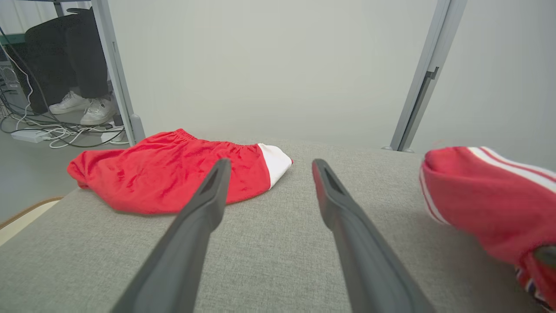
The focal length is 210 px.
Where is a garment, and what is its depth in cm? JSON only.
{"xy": [145, 177], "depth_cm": 27.1}
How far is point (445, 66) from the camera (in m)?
0.57
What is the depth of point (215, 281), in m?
0.18
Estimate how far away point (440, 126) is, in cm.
65.4
